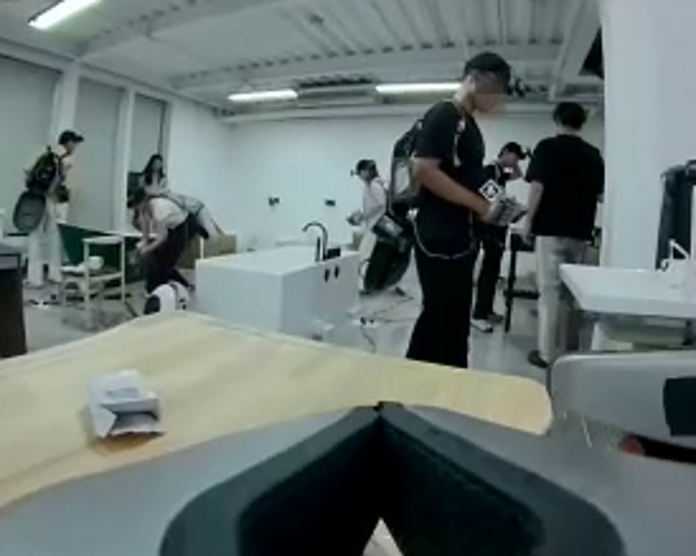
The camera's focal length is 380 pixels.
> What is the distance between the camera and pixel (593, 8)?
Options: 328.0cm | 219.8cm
219.8cm
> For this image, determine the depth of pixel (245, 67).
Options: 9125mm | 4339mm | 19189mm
4339mm
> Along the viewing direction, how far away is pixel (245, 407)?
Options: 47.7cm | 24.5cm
47.7cm
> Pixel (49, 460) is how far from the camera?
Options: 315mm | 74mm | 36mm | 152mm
315mm
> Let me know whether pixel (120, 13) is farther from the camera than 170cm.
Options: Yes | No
Yes
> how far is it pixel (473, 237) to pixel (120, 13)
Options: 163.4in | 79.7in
163.4in
